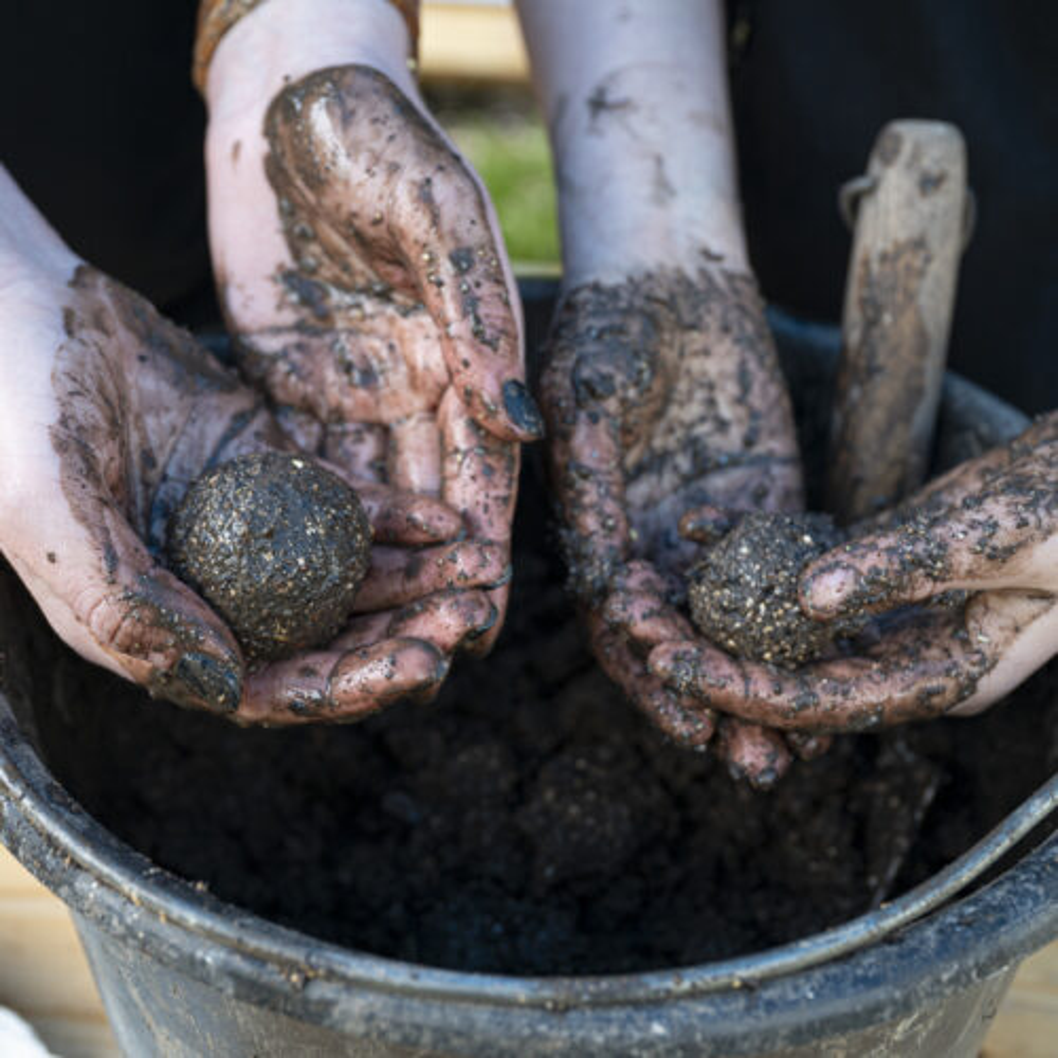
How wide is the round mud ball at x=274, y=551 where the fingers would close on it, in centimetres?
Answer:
~5.2 centimetres
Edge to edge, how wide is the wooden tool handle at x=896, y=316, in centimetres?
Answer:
~3.3 centimetres
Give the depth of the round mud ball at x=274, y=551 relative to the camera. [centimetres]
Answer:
~41.9 centimetres
